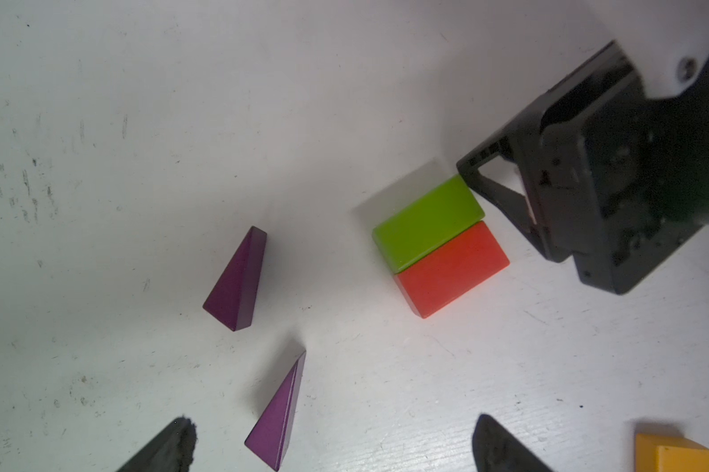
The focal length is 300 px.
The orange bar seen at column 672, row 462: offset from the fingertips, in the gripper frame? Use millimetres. 194 to the right, 85 down and 42 forward
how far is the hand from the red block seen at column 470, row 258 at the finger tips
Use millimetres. 125
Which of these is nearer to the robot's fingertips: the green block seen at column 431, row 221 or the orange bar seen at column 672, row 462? green block
